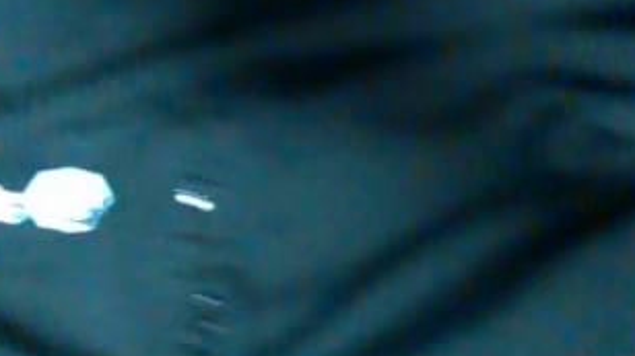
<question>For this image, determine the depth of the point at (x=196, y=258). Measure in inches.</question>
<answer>9.8 inches</answer>
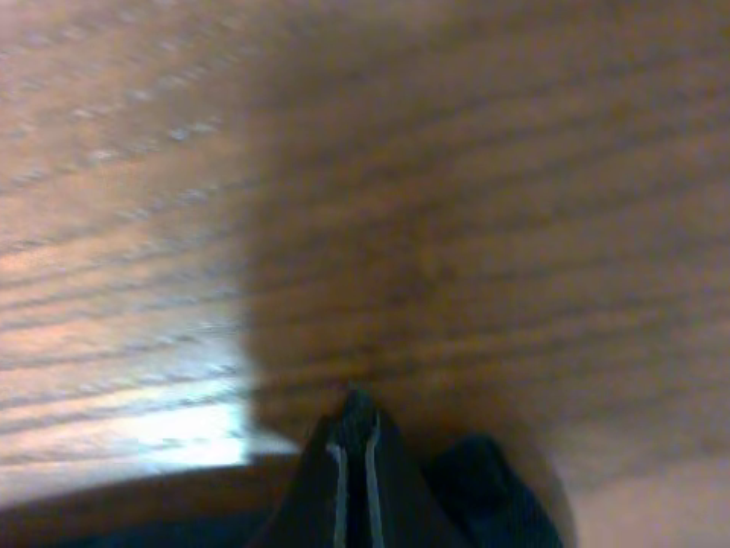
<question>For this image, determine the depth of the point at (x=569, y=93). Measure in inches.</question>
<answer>3.3 inches</answer>
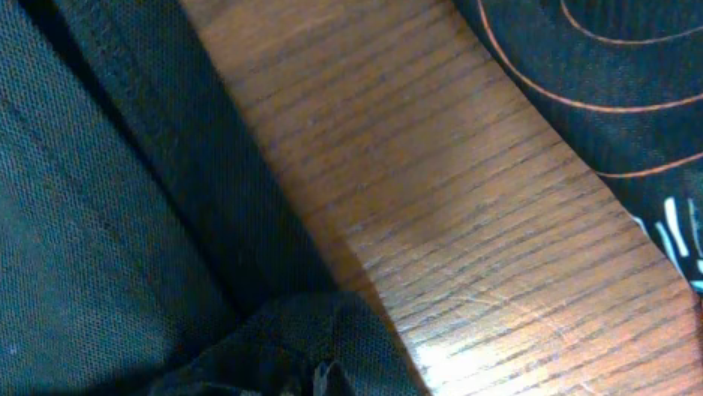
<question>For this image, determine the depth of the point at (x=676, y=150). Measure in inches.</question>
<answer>3.5 inches</answer>
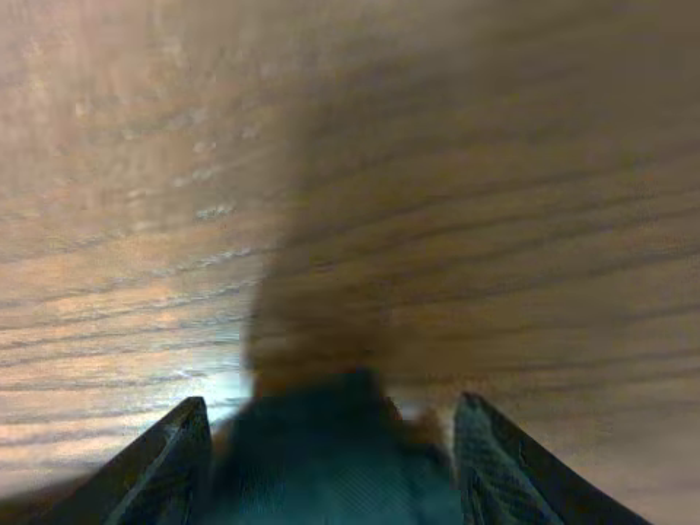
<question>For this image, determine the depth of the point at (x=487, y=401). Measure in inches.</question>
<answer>4.3 inches</answer>
